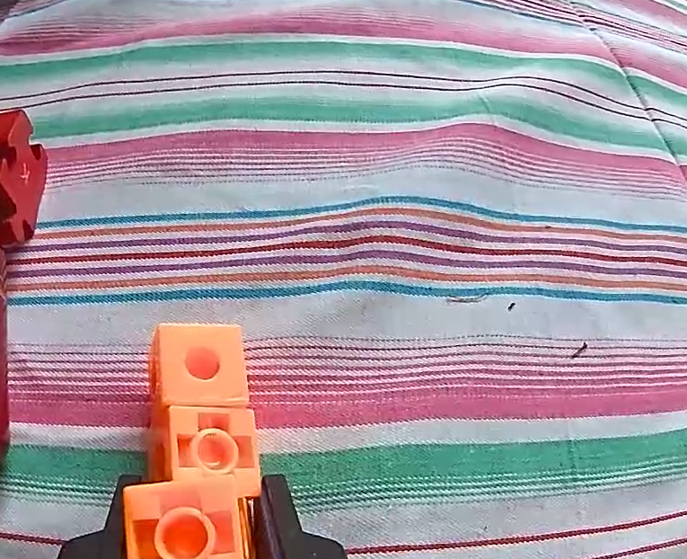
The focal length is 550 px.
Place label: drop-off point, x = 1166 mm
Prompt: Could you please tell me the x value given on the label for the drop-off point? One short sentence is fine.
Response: The drop-off point's x value is 1166 mm.

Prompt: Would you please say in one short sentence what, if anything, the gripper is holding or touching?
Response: The gripper is at some orange plastic cubes joined together.

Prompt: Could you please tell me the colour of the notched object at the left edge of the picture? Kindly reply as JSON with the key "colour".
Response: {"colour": "red"}

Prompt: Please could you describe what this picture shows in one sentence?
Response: Orange plastic cubes sit at the black gripper above a striped, multicoloured cloth, with a red object partly visible at the left edge.

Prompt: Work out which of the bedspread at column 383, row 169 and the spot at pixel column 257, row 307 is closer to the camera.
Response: the spot at pixel column 257, row 307

